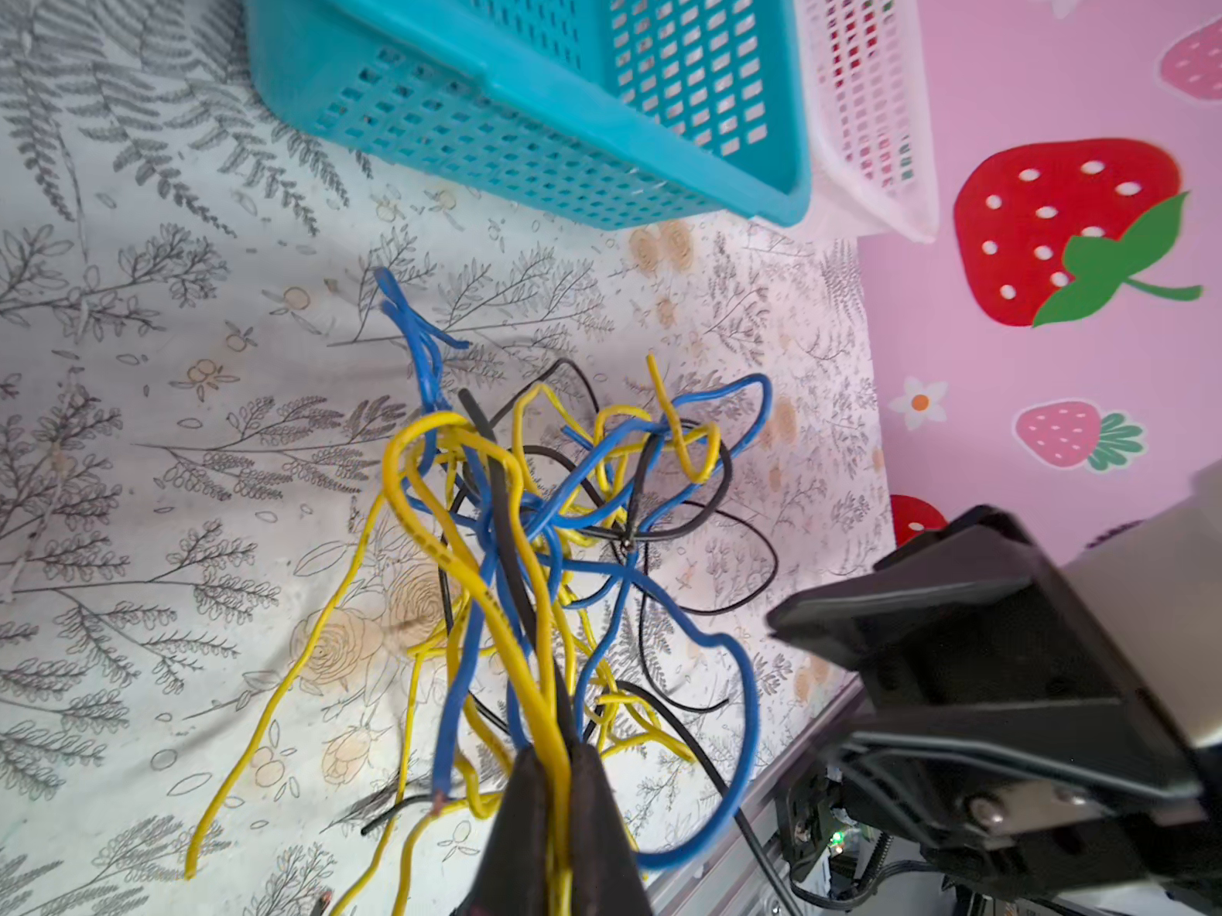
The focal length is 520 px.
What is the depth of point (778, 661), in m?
0.41
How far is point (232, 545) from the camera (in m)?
0.18
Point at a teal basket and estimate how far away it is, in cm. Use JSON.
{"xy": [614, 105], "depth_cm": 16.0}
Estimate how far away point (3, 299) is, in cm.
14.5
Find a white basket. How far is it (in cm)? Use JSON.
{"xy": [867, 108], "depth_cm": 45.6}
